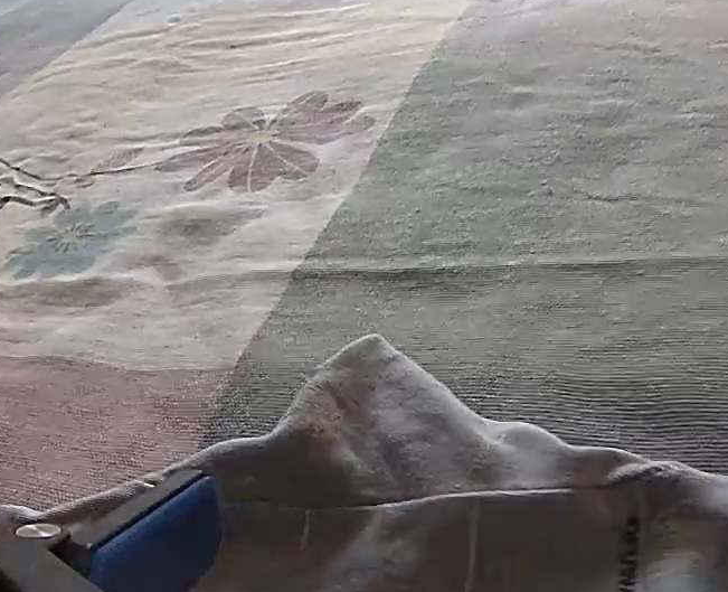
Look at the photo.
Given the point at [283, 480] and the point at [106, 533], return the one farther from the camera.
Probably the point at [283, 480].

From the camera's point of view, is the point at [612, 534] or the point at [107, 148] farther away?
That would be the point at [107, 148].

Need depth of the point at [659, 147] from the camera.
29.8 centimetres.

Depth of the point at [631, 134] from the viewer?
The camera is 30.8 centimetres from the point at [631, 134].

